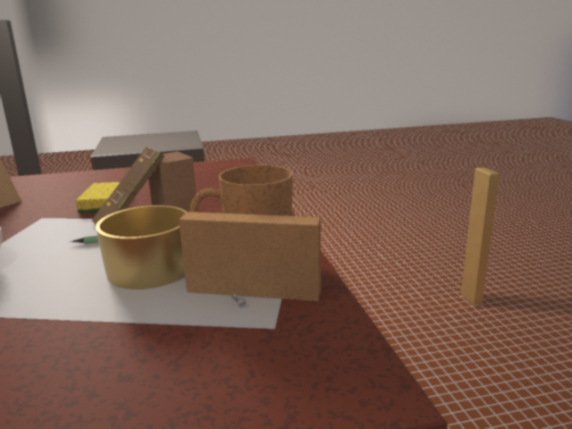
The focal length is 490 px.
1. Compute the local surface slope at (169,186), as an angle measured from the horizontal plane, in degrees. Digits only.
90
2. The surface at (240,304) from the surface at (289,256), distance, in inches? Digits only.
2.9
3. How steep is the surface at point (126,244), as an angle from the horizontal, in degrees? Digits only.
90
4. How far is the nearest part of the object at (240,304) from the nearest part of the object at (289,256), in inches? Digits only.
0.3
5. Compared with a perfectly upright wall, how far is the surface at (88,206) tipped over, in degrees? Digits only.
1
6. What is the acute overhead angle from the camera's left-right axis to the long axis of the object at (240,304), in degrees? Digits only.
56
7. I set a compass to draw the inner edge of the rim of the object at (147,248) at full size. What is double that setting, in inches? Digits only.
4.1
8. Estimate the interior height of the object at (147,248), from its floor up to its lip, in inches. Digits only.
2.5
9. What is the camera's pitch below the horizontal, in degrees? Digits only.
20
